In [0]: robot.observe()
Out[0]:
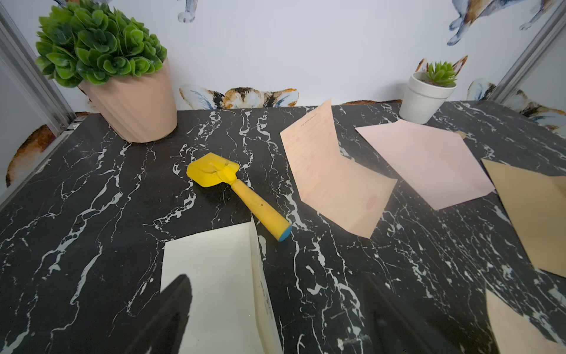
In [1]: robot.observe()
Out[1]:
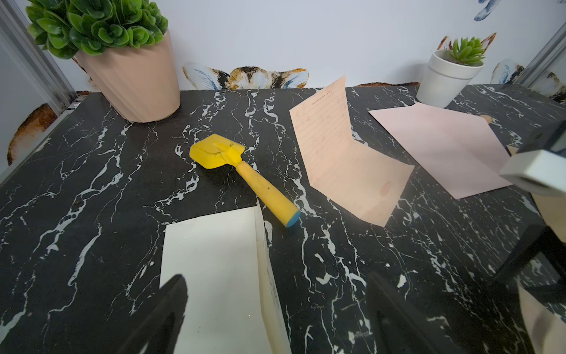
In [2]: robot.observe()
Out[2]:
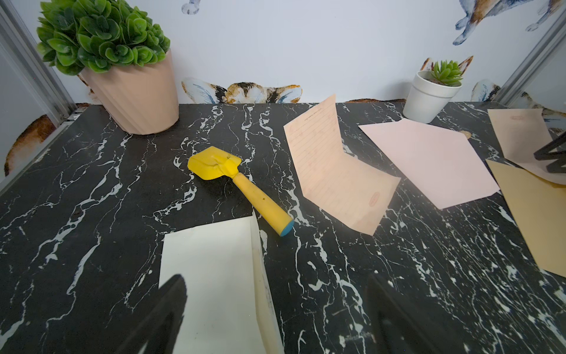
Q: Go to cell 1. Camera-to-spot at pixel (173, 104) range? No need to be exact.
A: 37 centimetres.
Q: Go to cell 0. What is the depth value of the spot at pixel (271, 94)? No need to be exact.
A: 50 centimetres.
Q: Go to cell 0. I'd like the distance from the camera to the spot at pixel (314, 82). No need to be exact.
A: 50 centimetres.
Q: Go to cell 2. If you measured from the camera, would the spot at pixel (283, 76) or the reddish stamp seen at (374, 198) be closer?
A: The reddish stamp seen at (374, 198).
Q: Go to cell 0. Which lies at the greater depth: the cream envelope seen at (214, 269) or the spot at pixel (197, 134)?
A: The spot at pixel (197, 134).
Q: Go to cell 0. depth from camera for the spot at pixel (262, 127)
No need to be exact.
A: 43 centimetres.
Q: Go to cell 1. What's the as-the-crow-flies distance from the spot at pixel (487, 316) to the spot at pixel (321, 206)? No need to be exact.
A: 18 centimetres.
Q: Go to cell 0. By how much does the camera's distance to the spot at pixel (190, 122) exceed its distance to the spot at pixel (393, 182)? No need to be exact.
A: 9 centimetres.
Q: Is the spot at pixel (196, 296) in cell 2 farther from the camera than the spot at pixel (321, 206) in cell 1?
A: No.
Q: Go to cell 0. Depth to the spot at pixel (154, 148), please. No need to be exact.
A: 37 centimetres.
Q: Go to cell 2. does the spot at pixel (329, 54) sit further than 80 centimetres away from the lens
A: No.
